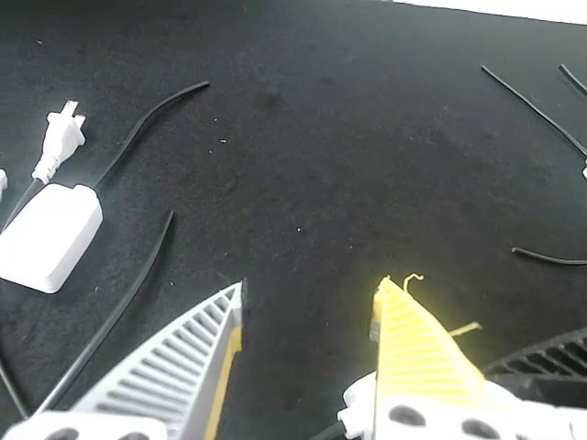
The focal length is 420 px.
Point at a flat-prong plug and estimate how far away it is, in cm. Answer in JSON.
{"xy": [60, 137], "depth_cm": 23.1}
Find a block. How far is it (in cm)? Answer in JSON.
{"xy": [46, 234], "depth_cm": 19.3}
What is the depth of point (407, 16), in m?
0.417
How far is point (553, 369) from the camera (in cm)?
10.7
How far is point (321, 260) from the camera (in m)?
0.237
